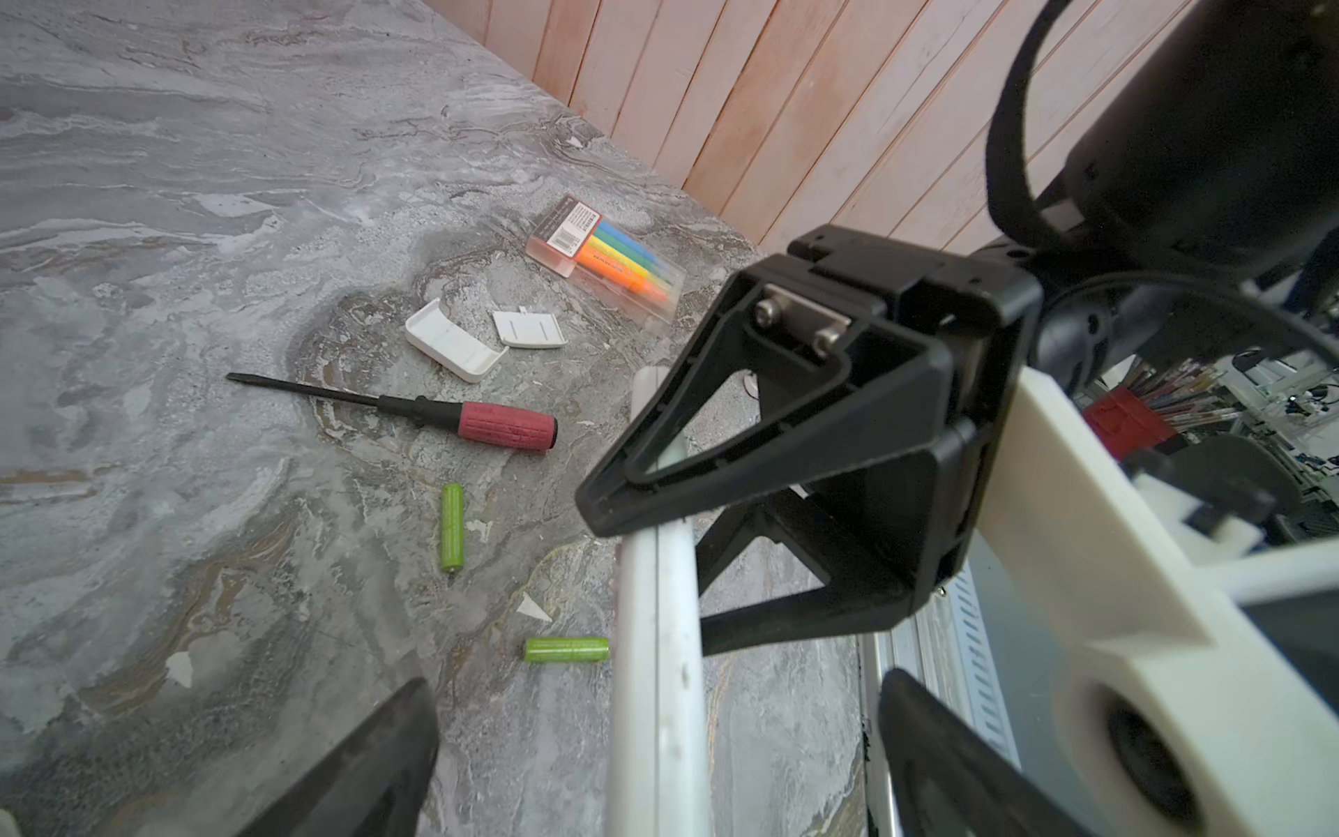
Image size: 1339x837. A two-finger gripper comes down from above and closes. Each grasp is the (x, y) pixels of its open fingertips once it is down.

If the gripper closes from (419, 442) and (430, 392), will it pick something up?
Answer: Yes

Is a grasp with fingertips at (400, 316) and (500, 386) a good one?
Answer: Yes

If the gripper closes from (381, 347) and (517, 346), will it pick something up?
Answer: No

